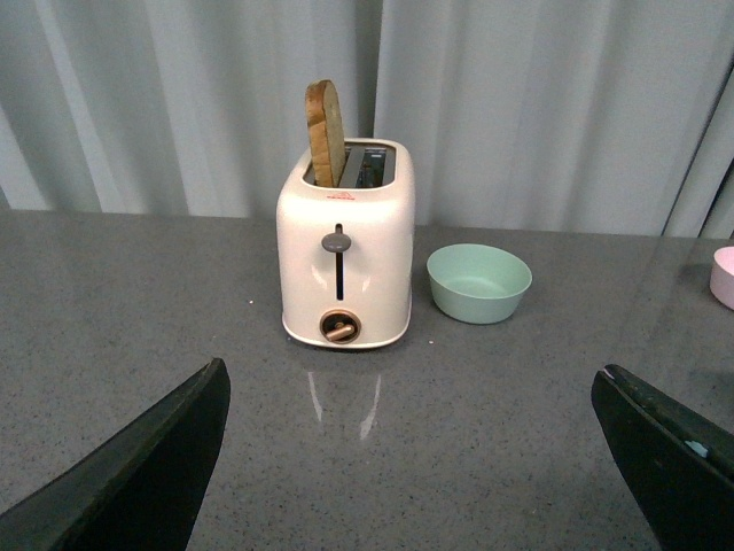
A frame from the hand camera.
Question: If I'm looking through this camera, how far away is pixel (427,116)?
A: 50 inches
B: 25 inches
Answer: B

Question: How far into the scene is pixel (139,459), counting from the camera?
Answer: 3 inches

Question: Let me know the depth of pixel (146,434).
A: 3 inches
B: 1 inch
C: 5 inches
D: 2 inches
Answer: A

Question: how far away is pixel (483,127) from the camera in this shot
A: 38 inches
B: 56 inches
C: 17 inches
D: 25 inches
Answer: D

Question: How far apart are pixel (146,434) and pixel (483,127) in real space, point to point?
A: 38 inches
B: 17 inches
C: 26 inches
Answer: C

